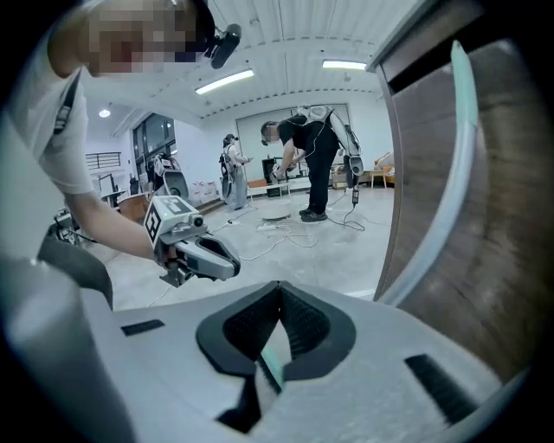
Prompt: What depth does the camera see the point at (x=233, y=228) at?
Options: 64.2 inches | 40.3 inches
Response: 64.2 inches

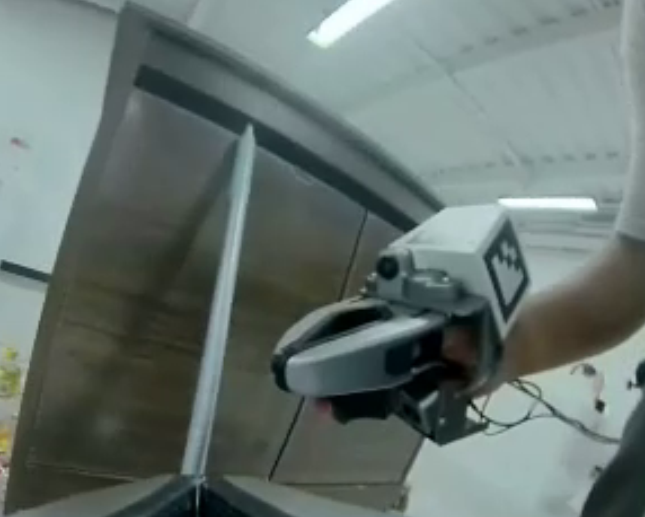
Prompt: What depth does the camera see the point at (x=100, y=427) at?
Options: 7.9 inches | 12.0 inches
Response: 12.0 inches

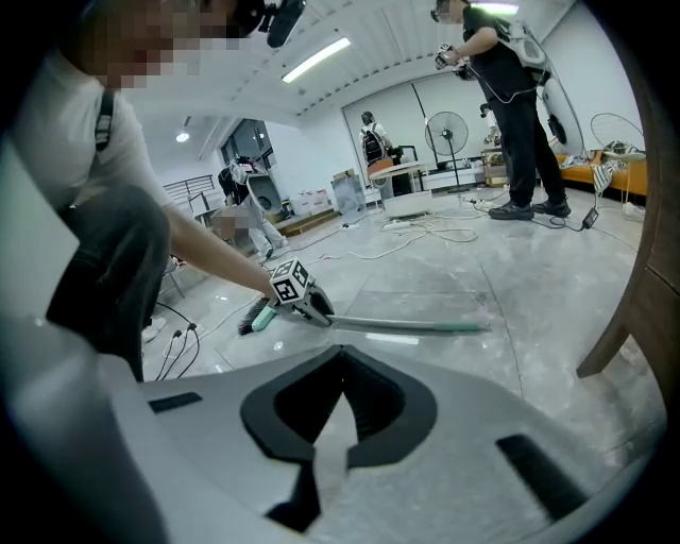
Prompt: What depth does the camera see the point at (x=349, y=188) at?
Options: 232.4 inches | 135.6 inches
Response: 135.6 inches

